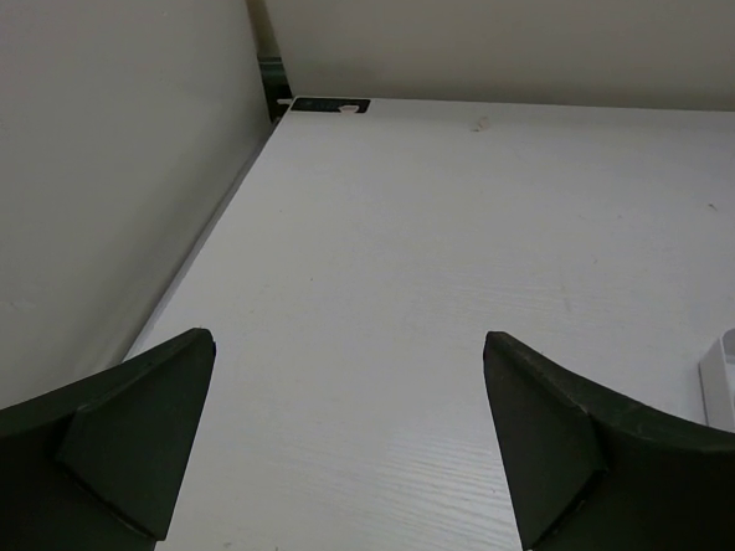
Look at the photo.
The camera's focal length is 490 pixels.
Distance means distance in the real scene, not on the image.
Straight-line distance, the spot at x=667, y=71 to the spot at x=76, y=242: 0.66 m.
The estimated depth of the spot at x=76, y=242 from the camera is 0.43 m.
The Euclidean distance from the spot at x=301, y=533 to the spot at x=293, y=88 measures 0.61 m.
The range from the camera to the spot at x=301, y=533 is 0.33 m.
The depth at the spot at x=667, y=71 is 0.57 m.
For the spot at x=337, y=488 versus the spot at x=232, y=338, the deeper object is the spot at x=232, y=338.
